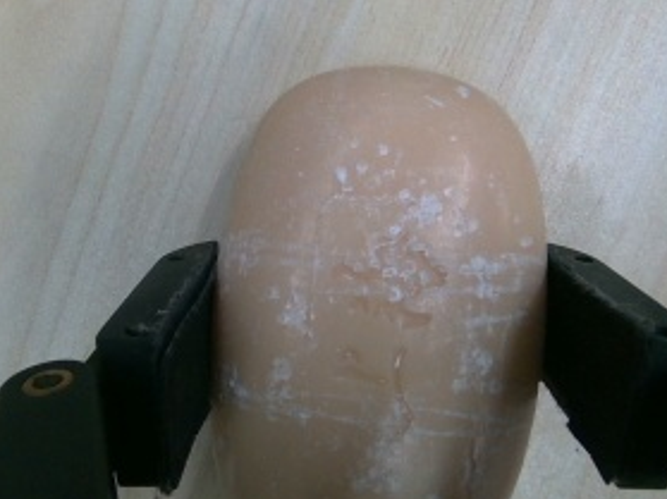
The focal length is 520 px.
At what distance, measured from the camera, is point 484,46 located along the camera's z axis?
0.108 m

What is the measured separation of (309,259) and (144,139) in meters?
0.056

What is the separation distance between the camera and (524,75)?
0.356ft

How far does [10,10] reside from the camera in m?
0.107

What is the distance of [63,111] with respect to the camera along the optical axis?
0.107 m

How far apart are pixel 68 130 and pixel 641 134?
12.1 centimetres

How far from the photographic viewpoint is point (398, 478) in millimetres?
73

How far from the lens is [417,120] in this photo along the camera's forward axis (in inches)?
2.99

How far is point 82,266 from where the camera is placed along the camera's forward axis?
0.353 ft

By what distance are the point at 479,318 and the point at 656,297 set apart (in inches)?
2.32

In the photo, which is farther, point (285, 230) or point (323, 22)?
point (323, 22)

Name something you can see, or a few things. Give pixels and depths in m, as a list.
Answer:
- table (1,139): 0.107 m

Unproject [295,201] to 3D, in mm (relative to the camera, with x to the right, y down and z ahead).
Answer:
(-6, -7, 74)

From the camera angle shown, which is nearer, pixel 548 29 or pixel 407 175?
pixel 407 175

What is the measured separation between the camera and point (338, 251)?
0.072 m

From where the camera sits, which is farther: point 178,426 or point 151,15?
point 151,15

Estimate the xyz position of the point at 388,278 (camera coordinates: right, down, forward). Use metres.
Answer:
(0.008, 0.004, 0.071)

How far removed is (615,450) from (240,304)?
5.6 cm
